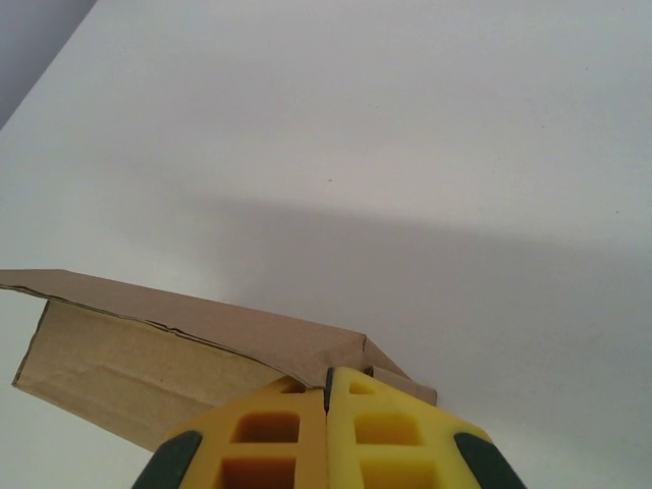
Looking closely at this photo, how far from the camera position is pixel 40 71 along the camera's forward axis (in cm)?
63.0

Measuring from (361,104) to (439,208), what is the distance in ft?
0.371

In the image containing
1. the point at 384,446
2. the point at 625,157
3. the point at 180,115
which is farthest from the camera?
the point at 180,115

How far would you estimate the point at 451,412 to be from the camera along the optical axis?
0.189 meters

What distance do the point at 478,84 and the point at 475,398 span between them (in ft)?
0.653

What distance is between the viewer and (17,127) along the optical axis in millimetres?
548

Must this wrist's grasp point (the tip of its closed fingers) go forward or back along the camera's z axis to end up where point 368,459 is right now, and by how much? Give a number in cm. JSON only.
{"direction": "back", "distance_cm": 3.5}

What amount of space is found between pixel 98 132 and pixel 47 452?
32.8cm

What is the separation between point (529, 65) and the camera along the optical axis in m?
0.255

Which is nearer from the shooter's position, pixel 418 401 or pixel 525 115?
pixel 418 401

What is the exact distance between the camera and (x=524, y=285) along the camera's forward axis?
20.0 cm

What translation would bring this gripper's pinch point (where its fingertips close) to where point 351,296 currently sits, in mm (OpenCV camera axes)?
(13, -4, 142)

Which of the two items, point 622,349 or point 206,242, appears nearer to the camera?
point 622,349

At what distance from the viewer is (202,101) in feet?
1.279

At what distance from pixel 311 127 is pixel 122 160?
216mm

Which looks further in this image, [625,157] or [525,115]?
[525,115]

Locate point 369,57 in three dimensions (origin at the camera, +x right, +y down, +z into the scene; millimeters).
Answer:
(33, -150, 319)

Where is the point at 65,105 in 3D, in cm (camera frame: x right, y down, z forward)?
(-34.4, -18.1, 51.6)

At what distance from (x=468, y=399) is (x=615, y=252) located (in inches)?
3.96

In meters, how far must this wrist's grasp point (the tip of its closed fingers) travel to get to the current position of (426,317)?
0.130

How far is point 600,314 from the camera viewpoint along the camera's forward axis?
0.596 feet

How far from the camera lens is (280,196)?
0.961 feet

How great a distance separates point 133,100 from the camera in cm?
44.6

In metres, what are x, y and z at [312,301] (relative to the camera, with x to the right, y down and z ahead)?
(-0.010, 0.035, 0.245)

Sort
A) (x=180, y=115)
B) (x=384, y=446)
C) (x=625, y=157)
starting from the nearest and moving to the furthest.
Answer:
(x=384, y=446), (x=625, y=157), (x=180, y=115)

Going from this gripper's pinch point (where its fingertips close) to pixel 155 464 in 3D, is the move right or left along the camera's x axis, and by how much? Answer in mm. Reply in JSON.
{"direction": "left", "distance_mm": 26}
